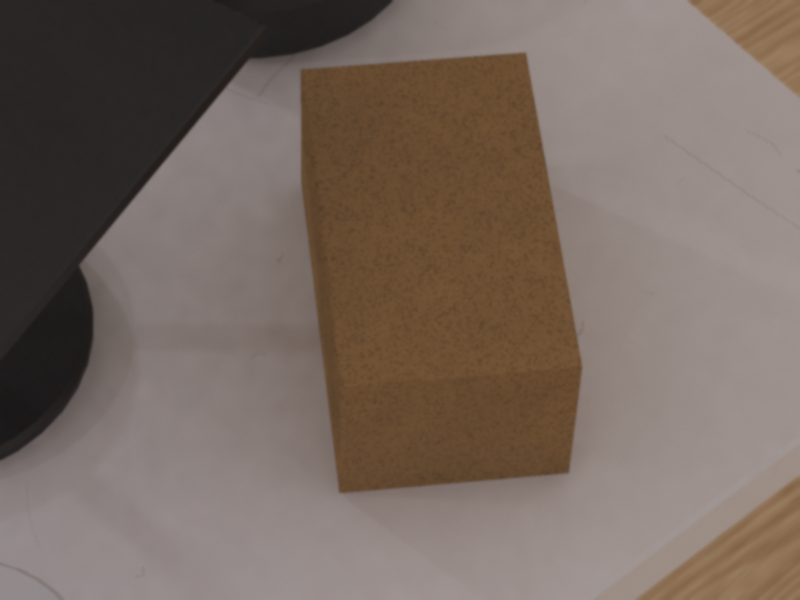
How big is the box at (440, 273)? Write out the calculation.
Physical span ≈ 15.2 cm
Endpoints: (415, 61), (466, 481)
Span in pixels = sqrt((466 - 415)^2 + (481 - 61)^2) = 423 px
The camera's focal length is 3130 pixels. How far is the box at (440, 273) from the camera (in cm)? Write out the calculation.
Depth = focal length * physical span / span in pixels = 3130 * 15.2 / 423 = 112.5 cm
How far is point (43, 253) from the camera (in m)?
0.992
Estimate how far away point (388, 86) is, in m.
1.122
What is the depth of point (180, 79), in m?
1.033
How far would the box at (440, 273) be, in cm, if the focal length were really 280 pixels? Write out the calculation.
Depth = focal length * physical span / span in pixels = 280 * 15.2 / 423 = 10.1 cm
